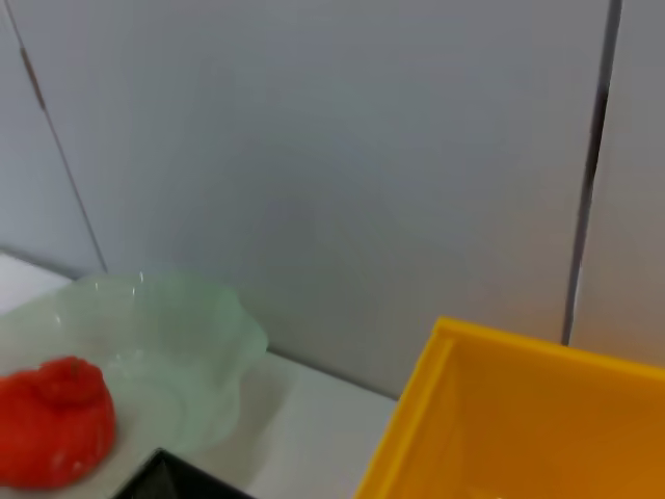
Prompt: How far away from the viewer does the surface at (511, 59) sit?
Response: 0.280 m

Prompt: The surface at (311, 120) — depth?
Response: 0.355 m

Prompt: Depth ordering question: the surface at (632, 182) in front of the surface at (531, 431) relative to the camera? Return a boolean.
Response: true

